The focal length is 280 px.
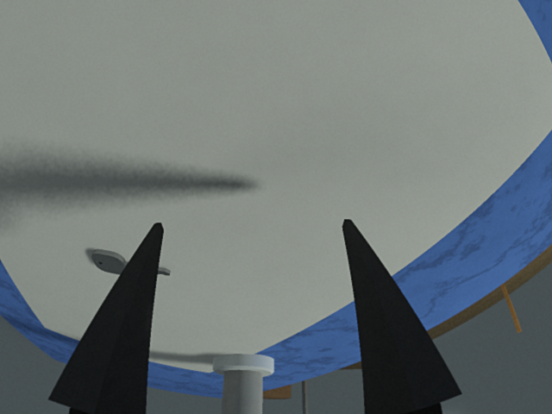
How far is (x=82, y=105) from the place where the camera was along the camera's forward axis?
0.292 ft

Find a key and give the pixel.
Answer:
(115, 262)

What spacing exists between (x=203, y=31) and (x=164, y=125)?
0.04m

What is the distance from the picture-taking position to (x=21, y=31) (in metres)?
0.06

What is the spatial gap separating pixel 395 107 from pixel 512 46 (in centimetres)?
6.7

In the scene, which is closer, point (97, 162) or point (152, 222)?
point (97, 162)

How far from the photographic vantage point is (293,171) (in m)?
0.12

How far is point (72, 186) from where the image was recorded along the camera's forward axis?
0.12 meters

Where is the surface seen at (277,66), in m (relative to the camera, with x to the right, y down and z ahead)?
(0.001, -0.048, 0.088)

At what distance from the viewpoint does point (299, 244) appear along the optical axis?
16.0 cm

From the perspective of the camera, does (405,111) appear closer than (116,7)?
No

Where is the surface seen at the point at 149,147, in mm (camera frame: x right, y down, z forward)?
(-53, -25, 108)

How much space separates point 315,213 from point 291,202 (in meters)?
0.01

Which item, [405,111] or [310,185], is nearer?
[405,111]

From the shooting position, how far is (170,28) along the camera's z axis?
0.07 metres

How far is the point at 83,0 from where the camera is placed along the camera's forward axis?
0.06 meters

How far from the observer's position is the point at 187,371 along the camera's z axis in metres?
0.46

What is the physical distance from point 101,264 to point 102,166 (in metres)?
0.09
